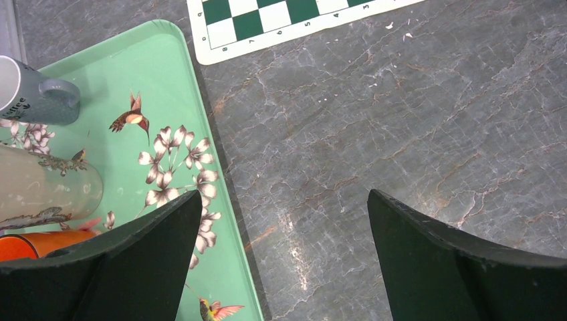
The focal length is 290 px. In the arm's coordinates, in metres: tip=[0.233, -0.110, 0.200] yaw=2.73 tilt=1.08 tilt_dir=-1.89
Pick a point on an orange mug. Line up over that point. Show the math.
Orange mug: pixel (32, 245)
Going straight down, the gripper lands at: (314, 208)
Offset right in the image ≈ -0.271 m
Offset up in the image ≈ -0.037 m
Image right, in the arm's axes = (cos(yaw), sin(yaw)) = (cos(2.73), sin(2.73)) = (-0.916, 0.400)
Image up, in the arm's axes = (-sin(yaw), cos(yaw)) = (-0.400, -0.916)
Move = offset right × image right + offset up × image up = -0.271 × (-0.916, 0.400) + (-0.037) × (-0.400, -0.916) = (0.263, -0.075) m
Goal = tip + move = (0.233, -0.110) + (0.263, -0.075) = (0.496, -0.185) m
Length of the move = √(0.263² + (-0.075)²) = 0.273 m
Lined up before moving (within 0.02 m)? 0.273 ≥ 0.02, so no
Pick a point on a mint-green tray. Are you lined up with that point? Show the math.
Mint-green tray: pixel (136, 63)
Going straight down, the gripper lands at: (314, 208)
Offset right in the image ≈ -0.239 m
Offset up in the image ≈ 0.198 m
Image right, in the arm's axes = (cos(yaw), sin(yaw)) = (cos(2.73), sin(2.73)) = (-0.916, 0.400)
Image up, in the arm's axes = (-sin(yaw), cos(yaw)) = (-0.400, -0.916)
Move = offset right × image right + offset up × image up = -0.239 × (-0.916, 0.400) + 0.198 × (-0.400, -0.916) = (0.140, -0.277) m
Goal = tip + move = (0.233, -0.110) + (0.140, -0.277) = (0.373, -0.387) m
Length of the move = √(0.140² + (-0.277)²) = 0.310 m
Lined up (within 0.02 m)? 0.310 ≥ 0.02, so no
